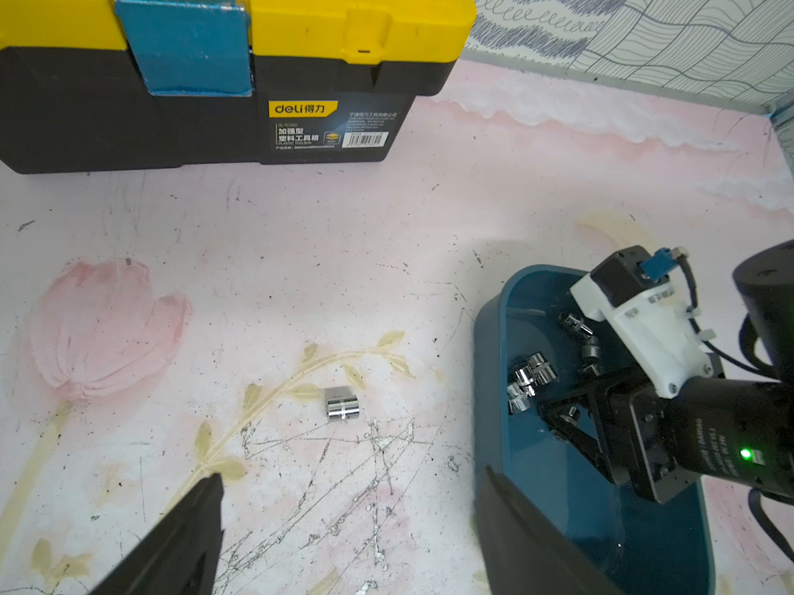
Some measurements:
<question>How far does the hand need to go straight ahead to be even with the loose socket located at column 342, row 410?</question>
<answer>148 millimeters.</answer>
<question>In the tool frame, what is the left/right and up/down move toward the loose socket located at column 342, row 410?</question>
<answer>Left 8 millimeters, then down 110 millimeters.</answer>
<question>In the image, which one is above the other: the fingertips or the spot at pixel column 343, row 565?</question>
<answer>The fingertips.</answer>
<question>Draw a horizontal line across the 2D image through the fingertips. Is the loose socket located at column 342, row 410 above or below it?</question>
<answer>Above.</answer>
